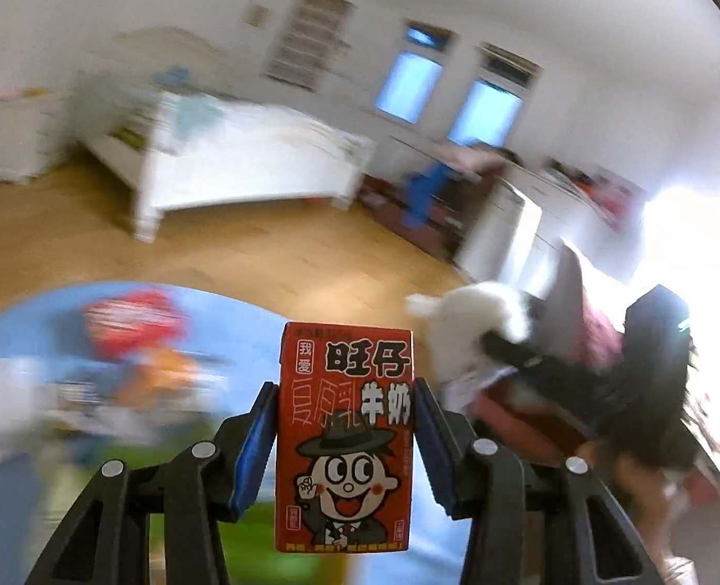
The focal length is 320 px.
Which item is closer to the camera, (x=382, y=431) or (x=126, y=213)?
(x=382, y=431)

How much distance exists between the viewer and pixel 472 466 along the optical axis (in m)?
0.068

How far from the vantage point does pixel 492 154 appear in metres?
2.396

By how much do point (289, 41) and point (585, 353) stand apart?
4253 millimetres

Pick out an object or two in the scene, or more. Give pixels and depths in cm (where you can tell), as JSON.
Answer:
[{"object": "red milk carton", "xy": [344, 438], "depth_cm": 9.6}, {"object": "blue tabletop", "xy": [14, 321]}, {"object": "wooden floor", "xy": [248, 254], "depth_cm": 156.9}, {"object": "white bed", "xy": [248, 165], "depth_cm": 161.1}]

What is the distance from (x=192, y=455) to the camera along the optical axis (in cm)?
6.6

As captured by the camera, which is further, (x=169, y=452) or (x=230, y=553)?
(x=169, y=452)

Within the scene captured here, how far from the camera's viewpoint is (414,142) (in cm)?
328.1

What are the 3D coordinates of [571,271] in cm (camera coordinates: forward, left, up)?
(58.5, -46.0, 5.2)

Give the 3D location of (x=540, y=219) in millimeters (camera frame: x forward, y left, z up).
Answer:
(2028, -1318, 541)

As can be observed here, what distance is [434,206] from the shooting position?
2632 millimetres

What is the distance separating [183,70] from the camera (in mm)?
2335

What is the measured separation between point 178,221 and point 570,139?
3.359m

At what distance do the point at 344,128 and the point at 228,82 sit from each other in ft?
5.088

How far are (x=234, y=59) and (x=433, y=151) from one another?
2.541 meters

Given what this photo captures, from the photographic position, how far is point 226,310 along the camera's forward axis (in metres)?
0.347

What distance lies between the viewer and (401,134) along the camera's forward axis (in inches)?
131.16

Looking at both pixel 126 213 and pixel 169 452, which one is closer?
pixel 169 452
